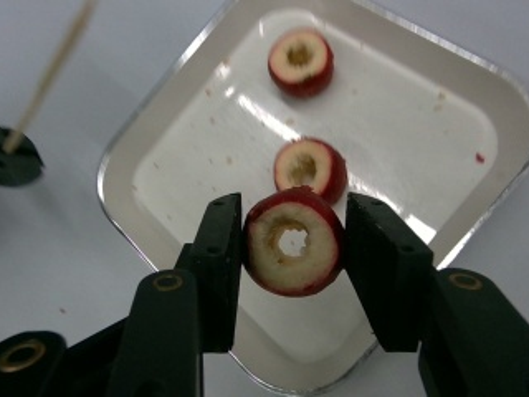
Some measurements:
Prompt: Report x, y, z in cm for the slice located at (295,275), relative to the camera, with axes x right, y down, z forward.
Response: [0.7, 1.8, 8.2]

